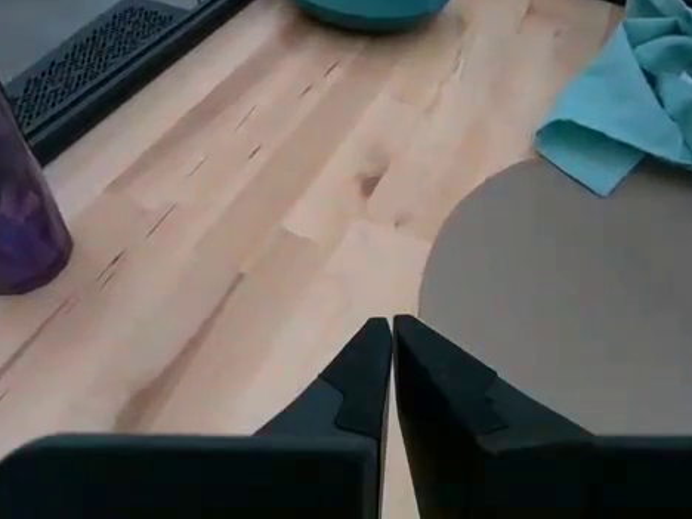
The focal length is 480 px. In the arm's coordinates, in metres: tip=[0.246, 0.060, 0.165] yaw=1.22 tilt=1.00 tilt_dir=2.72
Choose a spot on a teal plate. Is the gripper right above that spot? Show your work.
Teal plate: at (380, 15)
Going straight down, the gripper lands at: (333, 495)
Gap right in the image ≈ 0.037 m
Gap up in the image ≈ 0.420 m
Image right, in the arm's axes = (cos(yaw), sin(yaw)) = (cos(1.22), sin(1.22)) = (0.344, 0.939)
Image up, in the arm's axes = (-sin(yaw), cos(yaw)) = (-0.939, 0.344)
Move = gap right × image right + gap up × image up = 0.037 × (0.344, 0.939) + 0.420 × (-0.939, 0.344) = (-0.382, 0.179) m
Goal = tip + move = (0.246, 0.060) + (-0.382, 0.179) = (-0.136, 0.239) m
Distance to move = √((-0.382)² + 0.179²) = 0.422 m
Lined up (within 0.02 m)? 0.422 ≥ 0.02, so no
